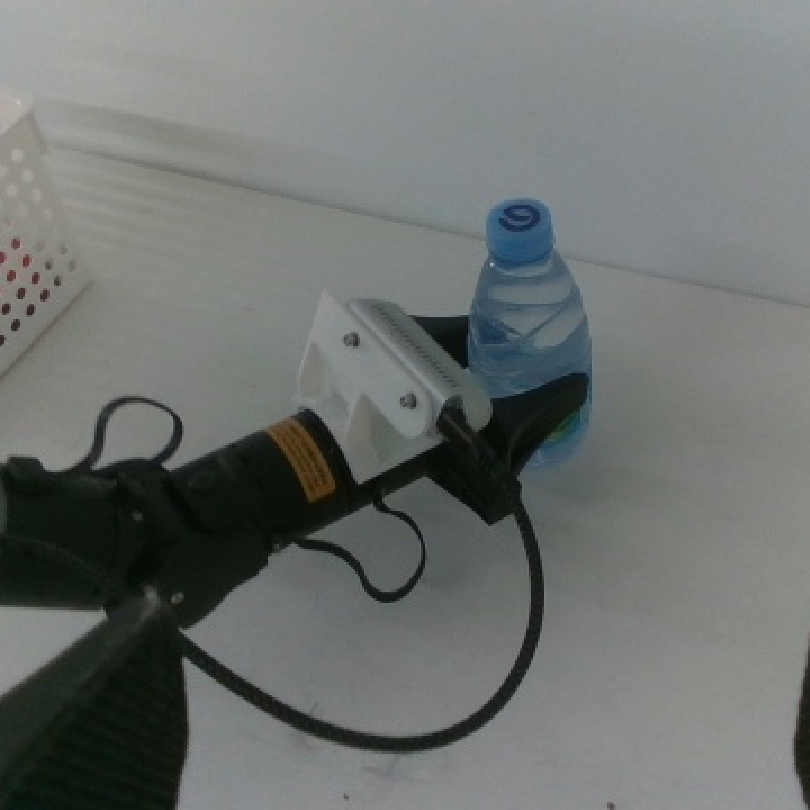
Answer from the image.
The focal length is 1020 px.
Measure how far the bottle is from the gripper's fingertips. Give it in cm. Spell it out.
thirty-eight centimetres
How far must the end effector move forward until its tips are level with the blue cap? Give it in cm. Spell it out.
thirty-six centimetres
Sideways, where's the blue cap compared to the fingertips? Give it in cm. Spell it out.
right by three centimetres
